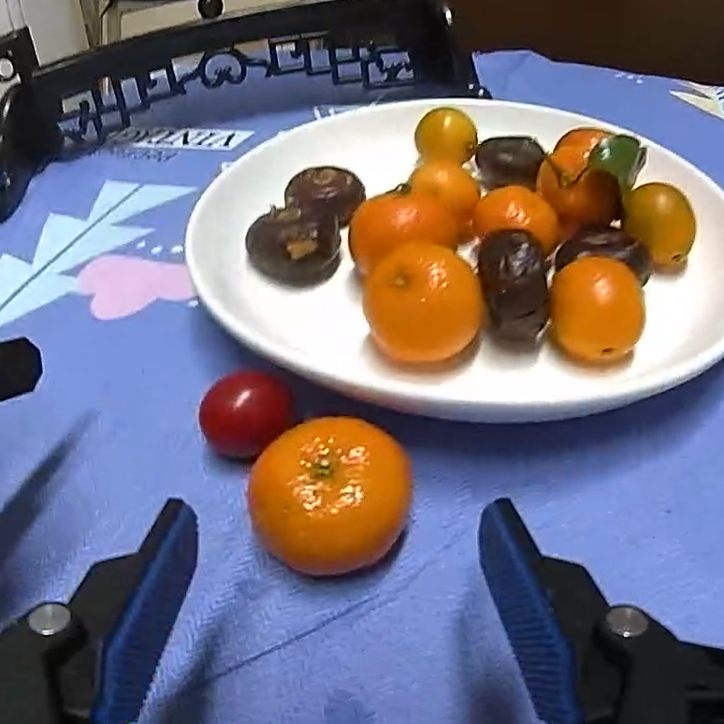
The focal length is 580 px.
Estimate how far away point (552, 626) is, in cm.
7.7
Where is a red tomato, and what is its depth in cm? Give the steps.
Location: (245, 412)
Opposite edges: (208, 445), (279, 381)
Apparent size = sqrt((279 - 208)^2 + (445 - 381)^2) = 96 px
True size: about 3.1 cm
Depth = focal length * true size / apparent size = 580 * 3.1 / 96 = 18.7 cm
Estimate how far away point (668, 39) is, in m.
0.796
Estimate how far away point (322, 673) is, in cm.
13.6
